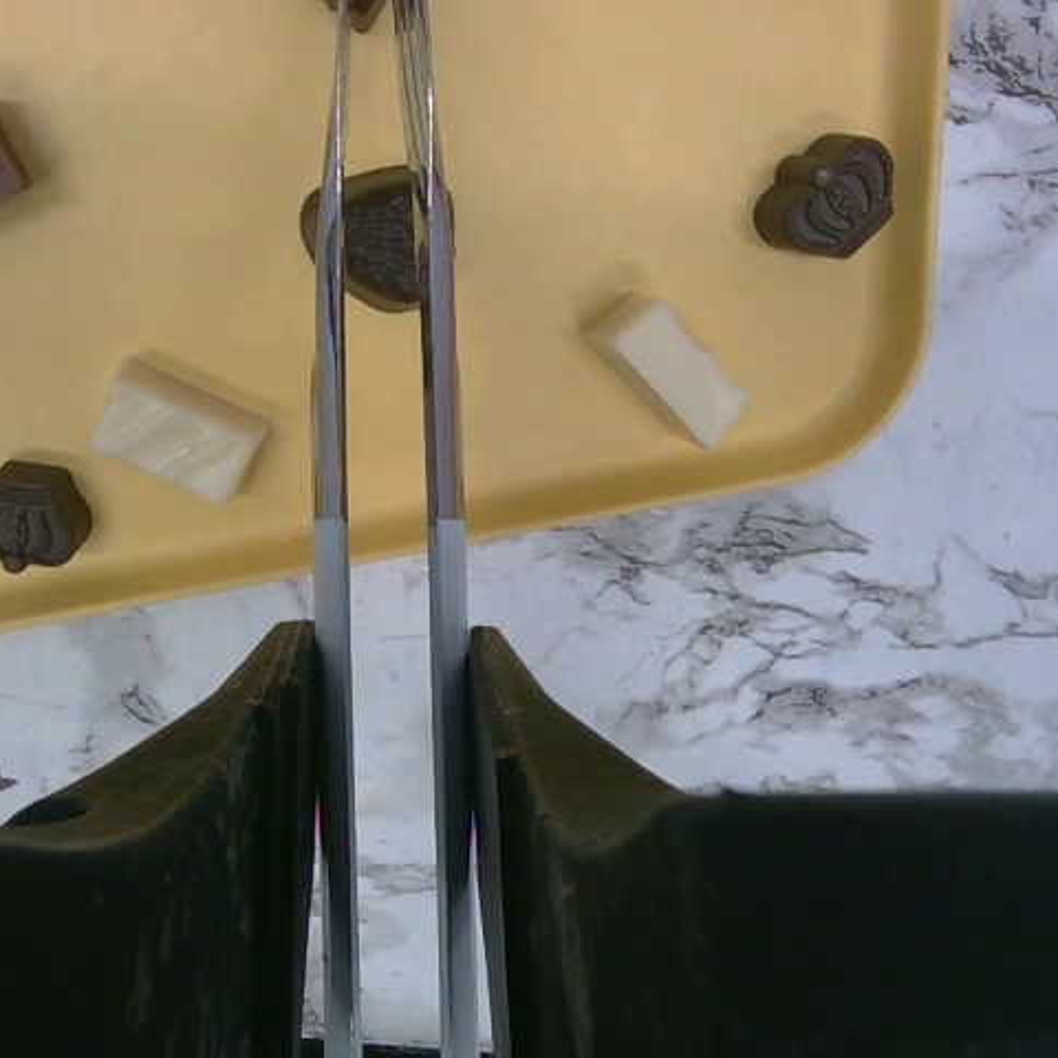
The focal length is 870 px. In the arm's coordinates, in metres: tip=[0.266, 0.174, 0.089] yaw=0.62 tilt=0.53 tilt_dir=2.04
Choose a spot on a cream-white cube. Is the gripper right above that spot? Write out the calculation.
Cream-white cube: at (164, 424)
Where the gripper would land: (381, 517)
Error right in the image: about -0.047 m
Error up in the image: about 0.029 m
Image right, in the arm's axes = (cos(yaw), sin(yaw)) = (cos(0.62), sin(0.62)) = (0.814, 0.581)
Image up, in the arm's axes = (-sin(yaw), cos(yaw)) = (-0.581, 0.814)
Move = error right * image right + error up * image up = -0.047 * (0.814, 0.581) + 0.029 * (-0.581, 0.814) = (-0.055, -0.004) m
New position = tip + move = (0.266, 0.174) + (-0.055, -0.004) = (0.211, 0.170) m
Length of the move = sqrt((-0.055)^2 + (-0.004)^2) = 0.055 m
Lined up (within 0.02 m)? 0.055 >= 0.02, so no
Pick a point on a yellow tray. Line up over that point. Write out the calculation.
Yellow tray: at (620, 131)
Where the gripper would land: (381, 517)
Error right in the image: about 0.056 m
Error up in the image: about 0.088 m
Image right, in the arm's axes = (cos(yaw), sin(yaw)) = (cos(0.62), sin(0.62)) = (0.814, 0.581)
Image up, in the arm's axes = (-sin(yaw), cos(yaw)) = (-0.581, 0.814)
Move = error right * image right + error up * image up = 0.056 * (0.814, 0.581) + 0.088 * (-0.581, 0.814) = (-0.006, 0.104) m
New position = tip + move = (0.266, 0.174) + (-0.006, 0.104) = (0.260, 0.278) m
Length of the move = sqrt((-0.006)^2 + 0.104^2) = 0.104 m
Lined up to begin with (within 0.02 m)? 0.104 >= 0.02, so no
